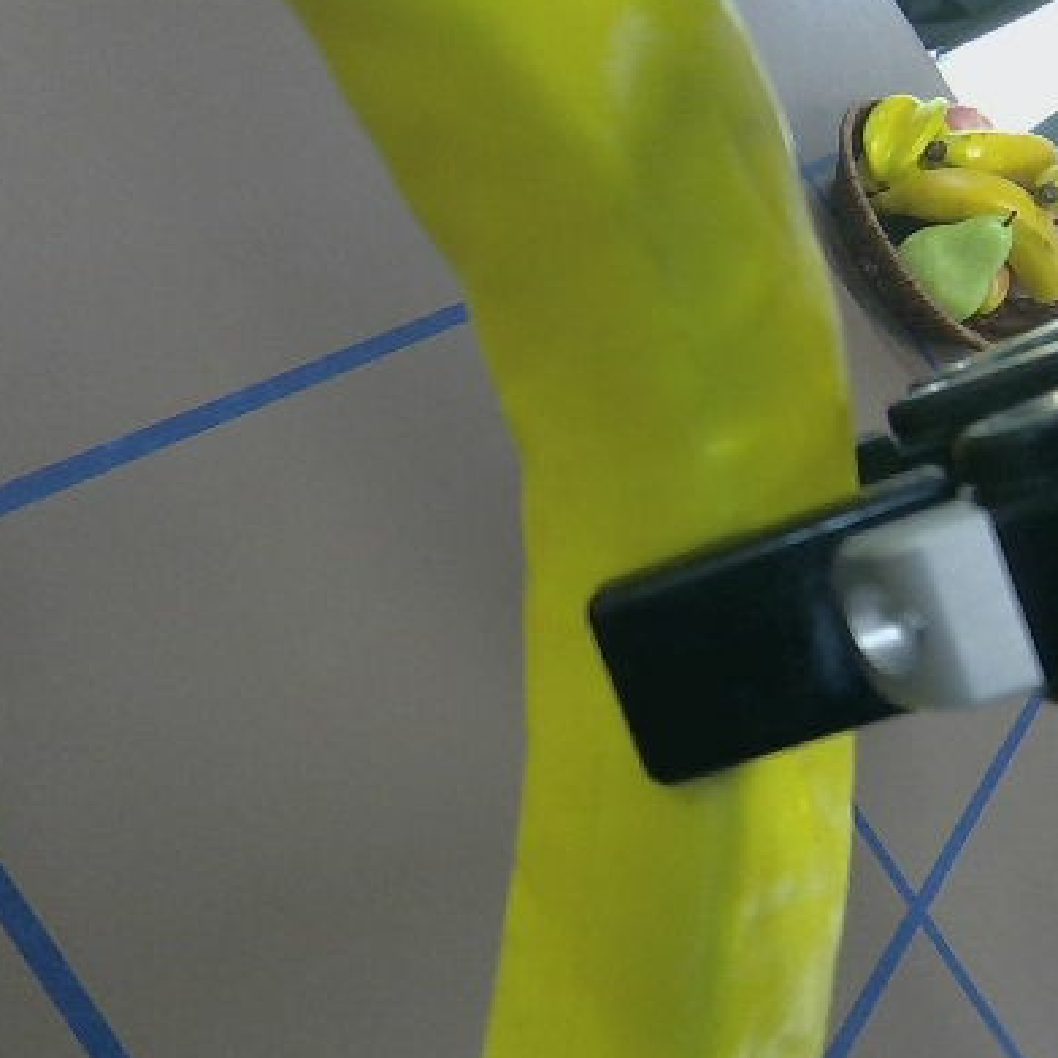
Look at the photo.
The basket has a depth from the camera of 36.0in.
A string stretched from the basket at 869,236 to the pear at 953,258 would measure 2.5in.
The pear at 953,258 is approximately 2.6in in width.
